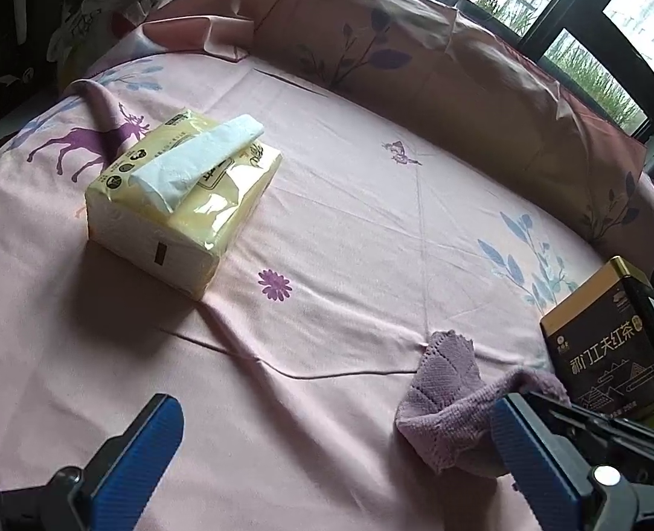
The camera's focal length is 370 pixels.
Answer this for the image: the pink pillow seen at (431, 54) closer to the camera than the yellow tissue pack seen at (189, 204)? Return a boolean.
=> False
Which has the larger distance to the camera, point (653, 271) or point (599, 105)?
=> Point (599, 105)
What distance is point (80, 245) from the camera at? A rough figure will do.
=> Approximately 0.20 meters
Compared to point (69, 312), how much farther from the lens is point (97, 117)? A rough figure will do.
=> Approximately 0.09 meters
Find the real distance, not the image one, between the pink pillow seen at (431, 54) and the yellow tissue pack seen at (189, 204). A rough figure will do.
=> Approximately 0.49 meters
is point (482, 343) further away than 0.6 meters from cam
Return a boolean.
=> False
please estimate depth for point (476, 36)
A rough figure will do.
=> Approximately 0.51 meters
